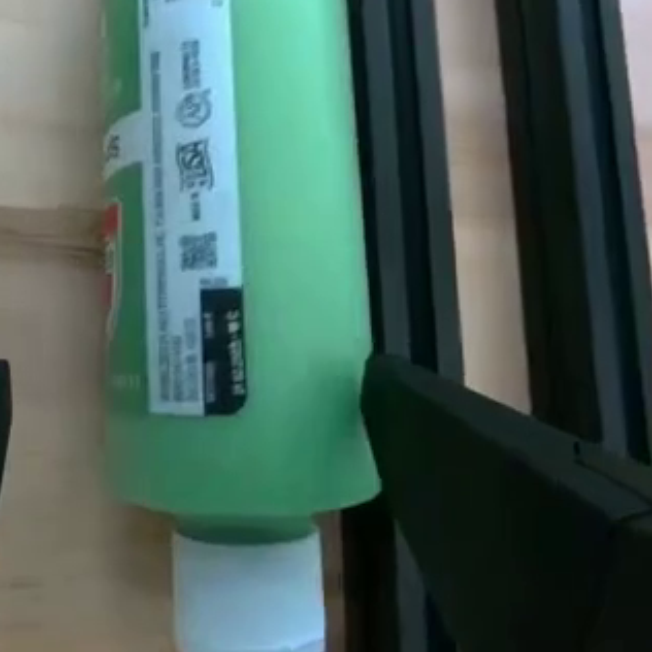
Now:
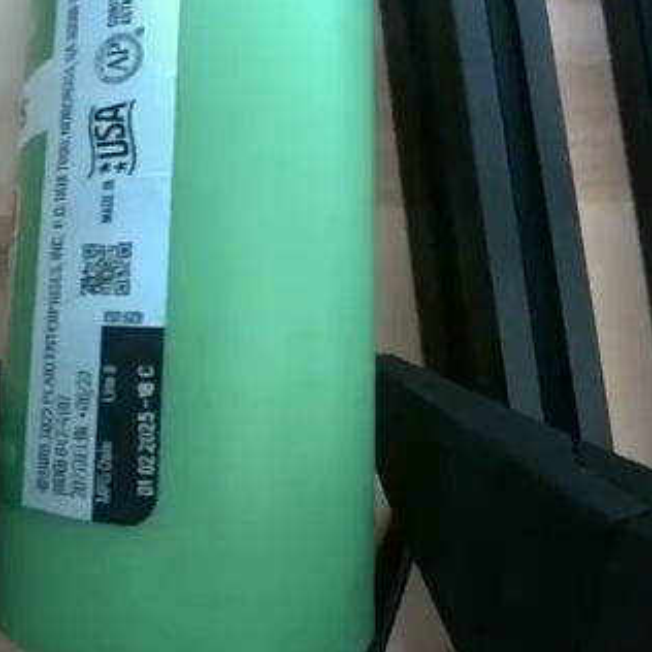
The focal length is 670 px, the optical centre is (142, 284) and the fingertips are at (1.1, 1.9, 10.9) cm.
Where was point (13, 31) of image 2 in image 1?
[49, 67]
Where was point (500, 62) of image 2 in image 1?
[401, 116]
